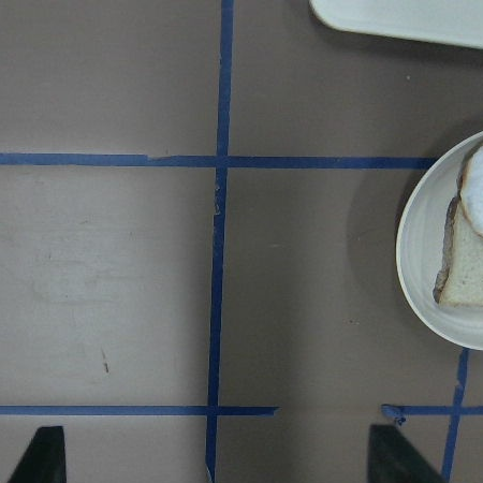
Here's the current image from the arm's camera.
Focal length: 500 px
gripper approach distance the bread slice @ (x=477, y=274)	0.283 metres
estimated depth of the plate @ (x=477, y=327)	0.457 metres
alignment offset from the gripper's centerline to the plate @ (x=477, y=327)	right: 0.265 metres; down: 0.039 metres
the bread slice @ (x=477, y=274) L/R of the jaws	right
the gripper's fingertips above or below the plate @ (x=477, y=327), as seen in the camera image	below
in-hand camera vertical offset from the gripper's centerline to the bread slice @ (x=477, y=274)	up: 0.013 metres
